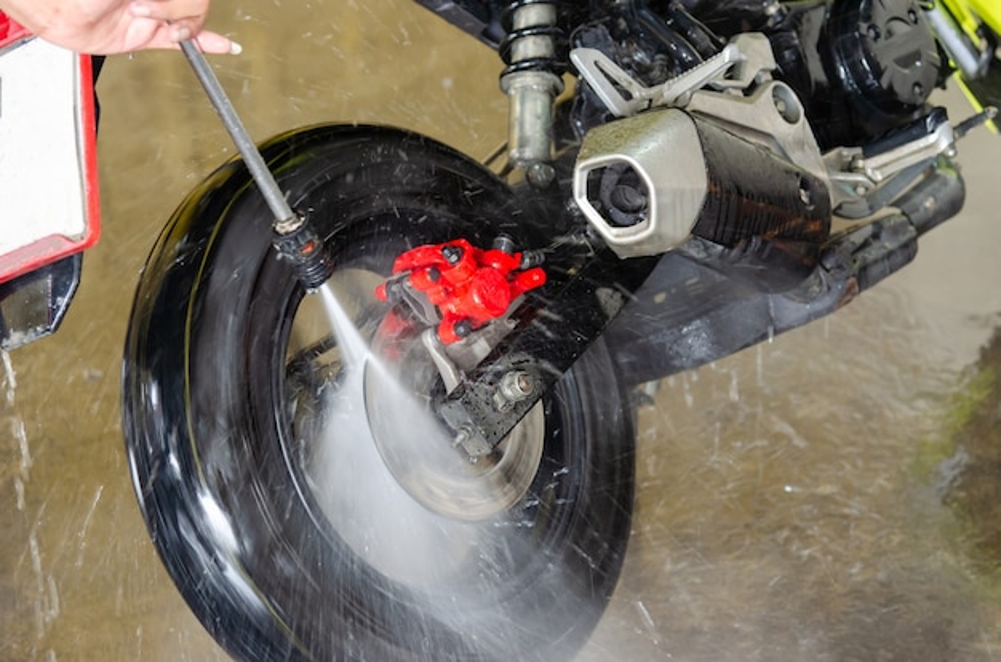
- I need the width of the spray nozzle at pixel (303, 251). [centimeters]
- 2.8 centimeters
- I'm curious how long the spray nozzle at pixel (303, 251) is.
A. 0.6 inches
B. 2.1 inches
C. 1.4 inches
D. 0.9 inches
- B. 2.1 inches
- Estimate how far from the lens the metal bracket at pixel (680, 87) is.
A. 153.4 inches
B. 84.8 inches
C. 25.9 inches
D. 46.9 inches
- D. 46.9 inches
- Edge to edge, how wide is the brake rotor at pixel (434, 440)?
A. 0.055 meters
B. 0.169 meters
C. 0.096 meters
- B. 0.169 meters
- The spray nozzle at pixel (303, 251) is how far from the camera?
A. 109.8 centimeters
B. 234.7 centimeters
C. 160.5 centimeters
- A. 109.8 centimeters
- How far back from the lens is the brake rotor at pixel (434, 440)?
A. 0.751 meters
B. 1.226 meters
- B. 1.226 meters
